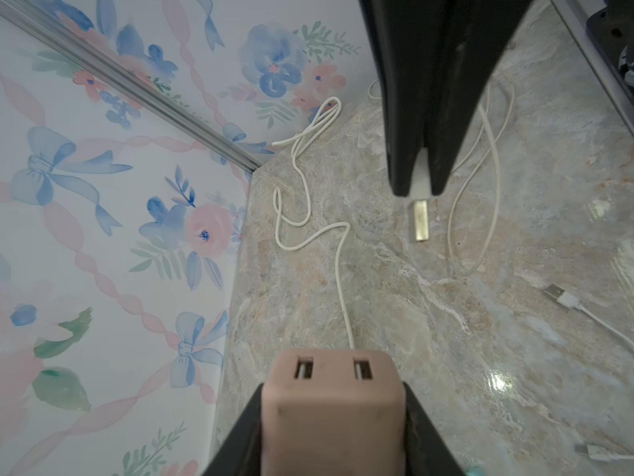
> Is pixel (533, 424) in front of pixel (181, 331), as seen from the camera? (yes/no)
Yes
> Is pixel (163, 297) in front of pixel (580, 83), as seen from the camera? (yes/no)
No
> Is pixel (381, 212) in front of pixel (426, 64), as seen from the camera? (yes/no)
No
